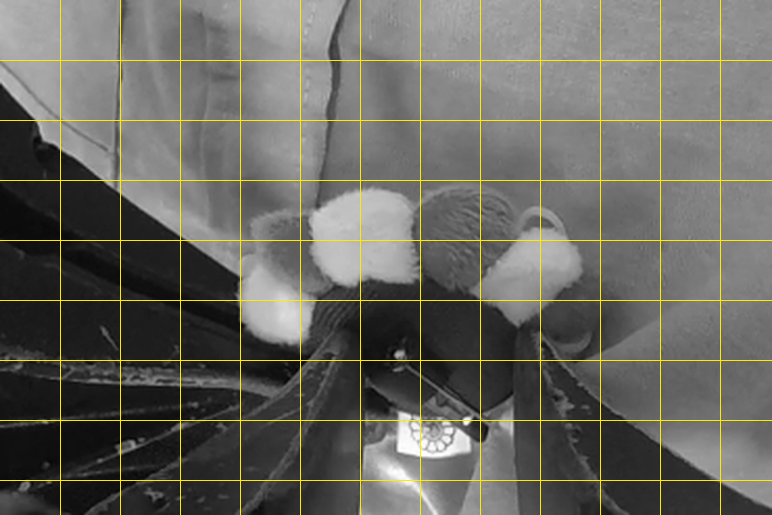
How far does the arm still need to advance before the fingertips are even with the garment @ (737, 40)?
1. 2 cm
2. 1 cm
1.
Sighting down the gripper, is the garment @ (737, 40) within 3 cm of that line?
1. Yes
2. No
2.
